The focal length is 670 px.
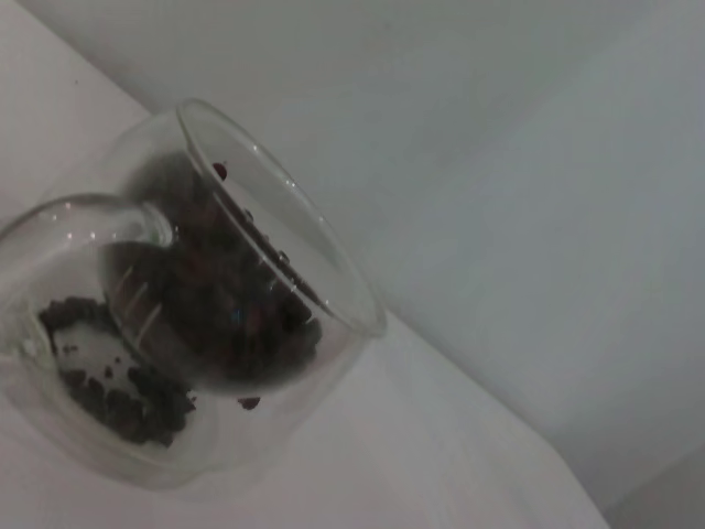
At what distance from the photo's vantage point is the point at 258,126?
1.535ft

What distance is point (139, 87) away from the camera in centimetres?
42.9

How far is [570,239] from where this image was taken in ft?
2.087

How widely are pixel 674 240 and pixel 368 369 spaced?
371mm

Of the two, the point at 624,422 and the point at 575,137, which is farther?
the point at 624,422

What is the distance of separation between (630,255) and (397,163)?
29.2 cm

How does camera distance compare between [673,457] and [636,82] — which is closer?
[636,82]

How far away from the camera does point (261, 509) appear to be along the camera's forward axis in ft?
0.930

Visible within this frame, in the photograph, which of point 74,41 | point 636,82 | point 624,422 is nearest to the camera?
point 74,41

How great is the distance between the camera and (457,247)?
607 mm

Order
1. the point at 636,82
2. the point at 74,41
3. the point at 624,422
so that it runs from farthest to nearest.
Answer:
the point at 624,422 > the point at 636,82 > the point at 74,41

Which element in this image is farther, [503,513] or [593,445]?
[593,445]

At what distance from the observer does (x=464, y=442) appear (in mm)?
580

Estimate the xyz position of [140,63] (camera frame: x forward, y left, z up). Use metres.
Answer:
(0.418, 0.126, 0.126)

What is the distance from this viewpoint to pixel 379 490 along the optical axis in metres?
0.385

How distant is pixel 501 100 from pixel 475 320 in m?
0.250

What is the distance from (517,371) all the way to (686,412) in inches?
14.77

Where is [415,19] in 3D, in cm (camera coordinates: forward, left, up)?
(43.8, -4.6, 16.1)

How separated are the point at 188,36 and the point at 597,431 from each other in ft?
2.560

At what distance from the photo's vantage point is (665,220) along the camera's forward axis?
0.651m

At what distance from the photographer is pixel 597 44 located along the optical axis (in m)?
0.490

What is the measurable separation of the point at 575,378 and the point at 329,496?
1.823ft

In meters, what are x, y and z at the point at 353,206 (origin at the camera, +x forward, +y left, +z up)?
(0.543, -0.006, 0.049)
